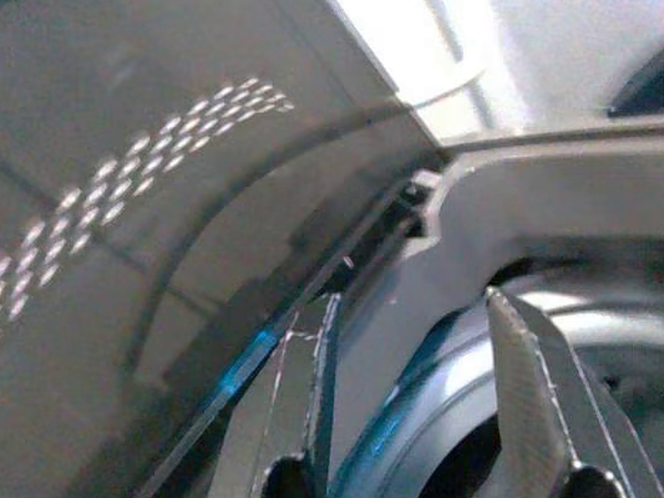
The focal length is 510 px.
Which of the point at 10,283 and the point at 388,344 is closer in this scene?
the point at 10,283

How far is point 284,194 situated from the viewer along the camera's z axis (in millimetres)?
350

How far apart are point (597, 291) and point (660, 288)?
0.148 ft

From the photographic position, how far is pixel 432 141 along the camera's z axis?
418 millimetres

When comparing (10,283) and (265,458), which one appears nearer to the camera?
(265,458)

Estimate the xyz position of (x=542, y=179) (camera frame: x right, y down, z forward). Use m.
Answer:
(0.149, -0.049, 0.353)

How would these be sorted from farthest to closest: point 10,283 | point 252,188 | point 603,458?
point 252,188, point 10,283, point 603,458

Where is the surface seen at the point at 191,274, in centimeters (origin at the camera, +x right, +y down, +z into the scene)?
(-8.7, 1.6, 31.7)

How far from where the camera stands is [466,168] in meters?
0.365

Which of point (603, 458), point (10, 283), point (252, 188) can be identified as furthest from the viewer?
point (252, 188)

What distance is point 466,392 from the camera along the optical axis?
444 millimetres

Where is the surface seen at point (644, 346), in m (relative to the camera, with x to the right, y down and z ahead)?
(0.253, 0.079, 0.400)

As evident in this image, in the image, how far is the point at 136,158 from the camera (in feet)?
0.990

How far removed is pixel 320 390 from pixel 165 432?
0.860 feet

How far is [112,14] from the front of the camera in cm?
30.1

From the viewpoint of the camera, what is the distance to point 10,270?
0.266 metres

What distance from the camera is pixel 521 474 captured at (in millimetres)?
79

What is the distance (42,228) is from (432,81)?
1.015ft

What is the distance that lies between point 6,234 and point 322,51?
228 millimetres

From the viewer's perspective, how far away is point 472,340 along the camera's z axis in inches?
17.02

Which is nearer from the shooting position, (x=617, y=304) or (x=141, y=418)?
(x=141, y=418)

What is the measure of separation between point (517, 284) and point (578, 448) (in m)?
0.390

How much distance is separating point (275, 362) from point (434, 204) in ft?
0.979
